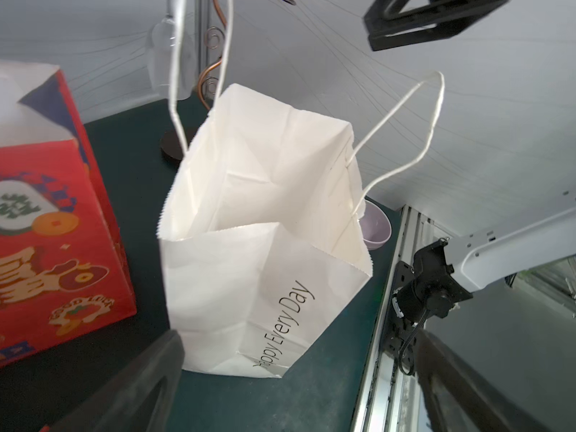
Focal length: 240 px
Tell me how far into the scene the glossy red bag sits, measured from the camera. [centimetres] Digits only. Answer: 19.8
